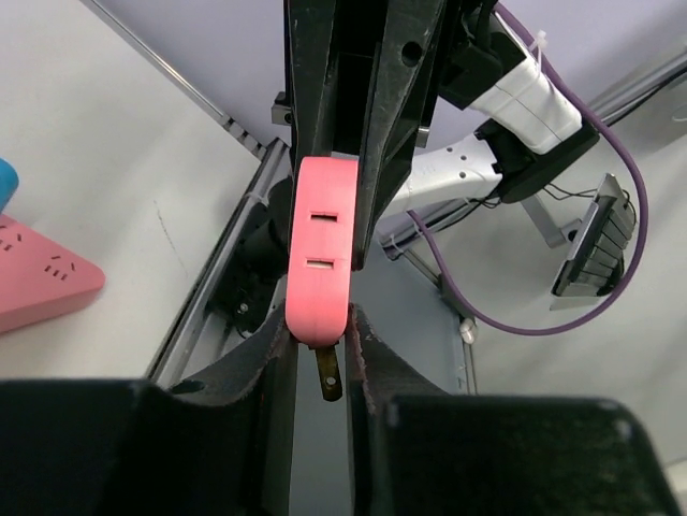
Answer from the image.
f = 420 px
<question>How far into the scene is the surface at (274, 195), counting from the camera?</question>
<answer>About 18.1 inches</answer>
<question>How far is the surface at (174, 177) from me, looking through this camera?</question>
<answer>About 20.2 inches</answer>
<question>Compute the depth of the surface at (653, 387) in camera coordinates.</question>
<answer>About 46.8 inches</answer>
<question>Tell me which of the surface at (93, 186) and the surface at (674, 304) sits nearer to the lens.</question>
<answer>The surface at (93, 186)</answer>
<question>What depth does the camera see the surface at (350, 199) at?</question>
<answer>About 4.7 inches</answer>
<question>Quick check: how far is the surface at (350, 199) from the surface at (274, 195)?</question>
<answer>About 13.9 inches</answer>
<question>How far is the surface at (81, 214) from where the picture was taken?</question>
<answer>About 15.8 inches</answer>
